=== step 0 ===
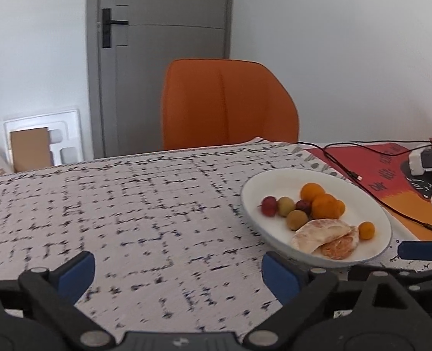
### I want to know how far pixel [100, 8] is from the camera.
128.7 centimeters

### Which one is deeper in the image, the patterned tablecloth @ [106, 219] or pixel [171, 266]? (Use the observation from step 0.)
the patterned tablecloth @ [106, 219]

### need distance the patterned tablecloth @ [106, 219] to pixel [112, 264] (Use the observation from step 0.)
8.2 centimeters

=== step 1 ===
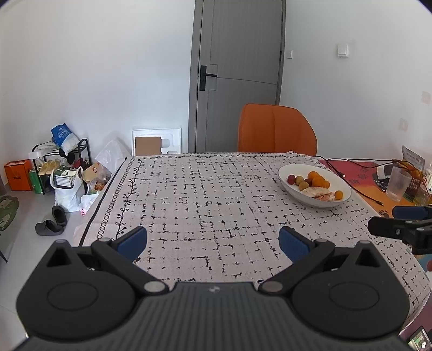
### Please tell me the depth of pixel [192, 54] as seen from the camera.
150.5 centimeters

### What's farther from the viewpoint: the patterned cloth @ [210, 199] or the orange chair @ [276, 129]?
the orange chair

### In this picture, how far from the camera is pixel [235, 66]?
162.1 centimeters

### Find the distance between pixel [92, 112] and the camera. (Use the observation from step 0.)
153.0 centimeters

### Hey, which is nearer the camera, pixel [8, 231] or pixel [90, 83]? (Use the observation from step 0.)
pixel [8, 231]

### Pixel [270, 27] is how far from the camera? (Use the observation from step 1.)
147.5 centimeters

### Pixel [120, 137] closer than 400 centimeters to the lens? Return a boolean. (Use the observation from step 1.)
true

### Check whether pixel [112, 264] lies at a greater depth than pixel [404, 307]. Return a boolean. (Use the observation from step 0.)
true

